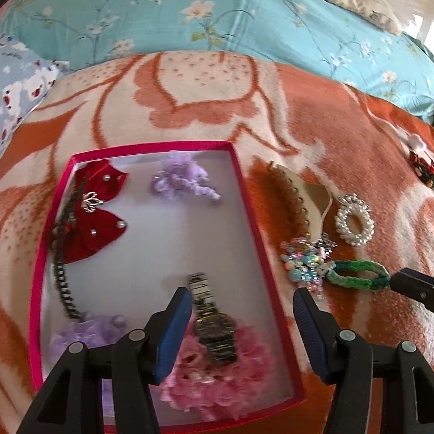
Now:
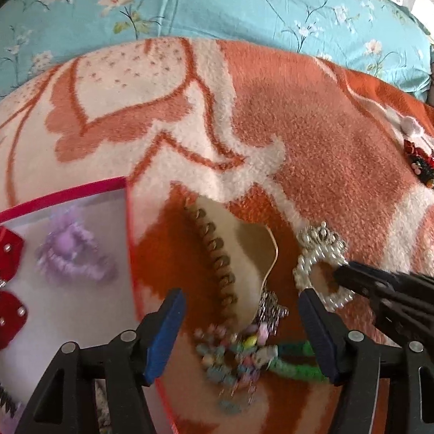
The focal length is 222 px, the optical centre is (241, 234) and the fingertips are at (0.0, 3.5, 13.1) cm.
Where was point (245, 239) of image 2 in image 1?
[310, 191]
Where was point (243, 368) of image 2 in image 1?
[314, 272]
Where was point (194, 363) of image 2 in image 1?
[280, 266]
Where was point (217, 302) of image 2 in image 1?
[294, 227]
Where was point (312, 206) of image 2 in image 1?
[345, 184]
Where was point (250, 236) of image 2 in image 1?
[313, 190]
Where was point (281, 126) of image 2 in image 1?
[321, 132]
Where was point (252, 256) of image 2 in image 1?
[315, 202]
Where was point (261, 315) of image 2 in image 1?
[320, 243]
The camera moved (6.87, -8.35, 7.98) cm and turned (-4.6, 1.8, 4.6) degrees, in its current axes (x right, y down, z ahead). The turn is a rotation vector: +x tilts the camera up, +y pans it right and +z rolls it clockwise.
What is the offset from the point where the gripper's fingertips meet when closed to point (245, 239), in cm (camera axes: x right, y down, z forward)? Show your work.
In image 1: (310, 191)
Lens distortion: small
Corrected for the turn = (310, 191) rotated by (4.6, -1.8, -4.6) degrees = (299, 167)
Shift in y = 167 - 239 = -72 px
Pixels from centre = 167 - 234 = -67 px
Depth = (focal length × move down - pixels from centre × move ahead) / shift = (222 × (-8.35) - (-67) × 7.98) / (-72) = (-1853.7 - (-534.66)) / (-72) = -1319.04 / (-72) = 18.3 cm
Right of the camera = (x - centre x) × depth / focal length = (245 - 241) × 18.3 / 222 = 0.3 cm
Down from the camera = (y - centre y) × depth / focal length = (239 - 234) × 18.3 / 222 = 0.4 cm
Offset = (right, down, depth) - fingertips = (0.3, 0.4, 18.3) - (0.0, 3.5, 13.1) = (0.3, -3.1, 5.2) cm
If I closed now, would that point be between the fingertips? no
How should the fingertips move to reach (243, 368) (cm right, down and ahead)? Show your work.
In image 1: (314, 272)
Lens distortion: too large to triangulate
Depth ≈ 14.4 cm
Right of the camera ≈ 0.2 cm
Down from the camera ≈ 10.1 cm
Offset = (right, down, depth) - fingertips = (0.2, 10.1, 14.4) - (0.0, 3.5, 13.1) = (0.2, 6.6, 1.3) cm
If I closed now, would that point be between the fingertips? no
